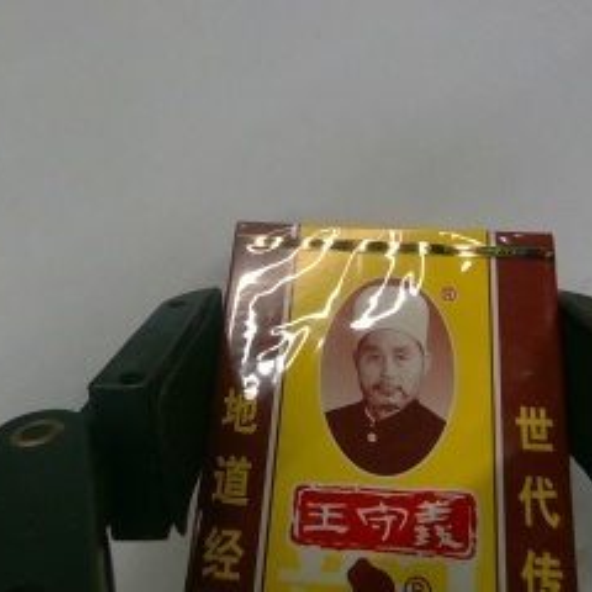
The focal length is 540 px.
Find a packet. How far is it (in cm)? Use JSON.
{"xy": [386, 474], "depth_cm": 8.4}
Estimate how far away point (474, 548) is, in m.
0.080
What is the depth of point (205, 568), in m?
0.079
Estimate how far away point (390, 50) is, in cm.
14.2
